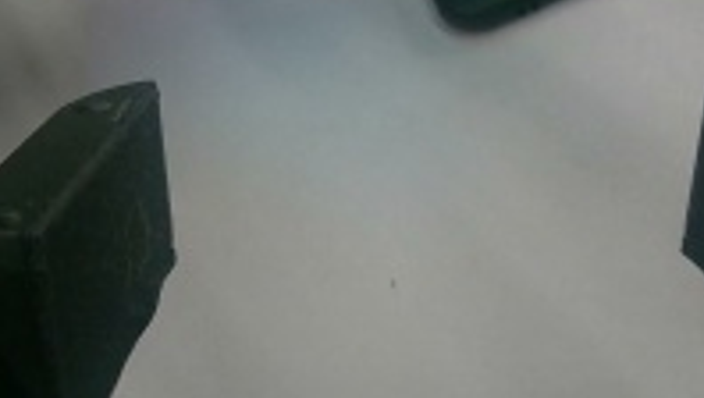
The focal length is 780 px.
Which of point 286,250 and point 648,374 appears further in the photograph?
point 286,250

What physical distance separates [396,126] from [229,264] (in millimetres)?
60

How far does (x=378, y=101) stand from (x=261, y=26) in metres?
0.05

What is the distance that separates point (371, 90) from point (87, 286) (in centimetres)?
15.1

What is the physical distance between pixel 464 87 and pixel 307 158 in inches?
1.92

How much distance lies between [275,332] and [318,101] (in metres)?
0.07

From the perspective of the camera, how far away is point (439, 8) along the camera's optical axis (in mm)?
219

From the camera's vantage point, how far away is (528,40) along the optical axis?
0.693ft

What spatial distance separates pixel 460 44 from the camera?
0.717 feet

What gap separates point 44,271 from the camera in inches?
2.86

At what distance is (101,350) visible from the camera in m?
0.09

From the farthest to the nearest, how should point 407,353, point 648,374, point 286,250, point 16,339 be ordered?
point 286,250
point 407,353
point 648,374
point 16,339

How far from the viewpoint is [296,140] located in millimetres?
225

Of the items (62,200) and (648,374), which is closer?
(62,200)

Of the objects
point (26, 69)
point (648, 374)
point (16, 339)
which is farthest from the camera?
point (26, 69)

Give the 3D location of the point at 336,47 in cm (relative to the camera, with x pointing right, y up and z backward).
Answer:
(-0.5, 4.6, -23.3)

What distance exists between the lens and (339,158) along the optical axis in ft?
0.72

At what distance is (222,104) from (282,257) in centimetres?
5.7

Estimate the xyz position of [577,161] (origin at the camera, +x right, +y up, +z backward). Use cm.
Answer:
(5.7, 1.0, -19.4)

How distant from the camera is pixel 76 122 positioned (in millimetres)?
93

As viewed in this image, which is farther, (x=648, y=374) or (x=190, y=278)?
(x=190, y=278)

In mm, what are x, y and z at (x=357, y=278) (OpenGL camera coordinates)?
(2, -20, -203)

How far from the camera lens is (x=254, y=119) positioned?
233 millimetres
